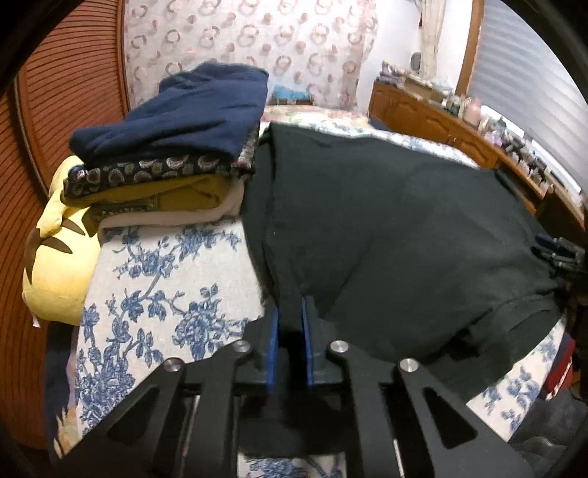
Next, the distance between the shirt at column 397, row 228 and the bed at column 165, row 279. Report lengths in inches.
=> Around 7.2 inches
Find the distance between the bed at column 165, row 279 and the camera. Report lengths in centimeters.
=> Around 13.4 centimeters
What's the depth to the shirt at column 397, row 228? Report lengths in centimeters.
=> Around 17.7 centimeters
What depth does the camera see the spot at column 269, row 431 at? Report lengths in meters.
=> Around 0.080 meters
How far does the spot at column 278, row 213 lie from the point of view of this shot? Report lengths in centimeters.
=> Around 16.8 centimeters
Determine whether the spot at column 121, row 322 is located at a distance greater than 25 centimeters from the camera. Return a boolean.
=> False
